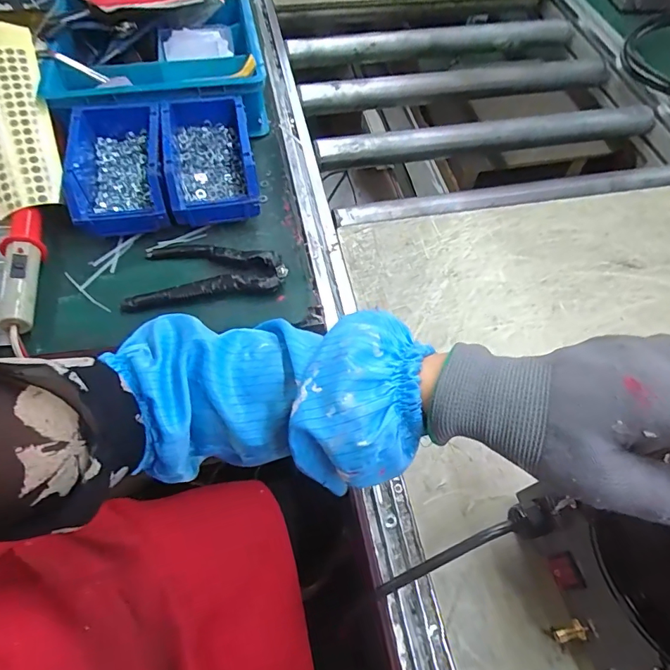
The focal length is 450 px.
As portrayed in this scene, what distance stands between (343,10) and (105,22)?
1.714 ft

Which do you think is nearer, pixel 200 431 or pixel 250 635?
pixel 200 431

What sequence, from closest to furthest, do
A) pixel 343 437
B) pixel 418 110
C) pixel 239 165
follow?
pixel 343 437, pixel 239 165, pixel 418 110

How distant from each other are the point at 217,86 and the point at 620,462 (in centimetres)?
60.4

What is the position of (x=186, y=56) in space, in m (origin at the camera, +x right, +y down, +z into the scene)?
(-0.219, -0.412, 0.661)

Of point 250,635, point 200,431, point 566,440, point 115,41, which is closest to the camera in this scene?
point 566,440

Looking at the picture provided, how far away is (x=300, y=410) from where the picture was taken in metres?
0.233

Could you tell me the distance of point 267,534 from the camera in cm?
58.0

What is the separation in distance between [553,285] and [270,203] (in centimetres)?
37.7

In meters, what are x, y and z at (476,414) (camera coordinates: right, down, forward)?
(0.071, 0.039, 0.222)

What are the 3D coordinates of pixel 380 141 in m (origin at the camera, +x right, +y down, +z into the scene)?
(0.073, -0.312, 0.720)

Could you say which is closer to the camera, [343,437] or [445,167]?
[343,437]

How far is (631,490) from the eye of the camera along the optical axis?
18.8cm

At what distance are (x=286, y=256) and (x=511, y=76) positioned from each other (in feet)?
2.164

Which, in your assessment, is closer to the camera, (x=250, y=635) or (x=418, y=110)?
(x=250, y=635)

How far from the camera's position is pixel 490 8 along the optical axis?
99.4 centimetres

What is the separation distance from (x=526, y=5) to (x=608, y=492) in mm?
1204

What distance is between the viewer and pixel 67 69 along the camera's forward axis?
60.2cm

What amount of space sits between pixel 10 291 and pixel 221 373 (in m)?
0.321

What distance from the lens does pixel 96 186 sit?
0.558m

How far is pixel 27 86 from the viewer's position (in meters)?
0.563

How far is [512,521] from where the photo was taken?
1.198ft

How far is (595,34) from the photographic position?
95.9 centimetres
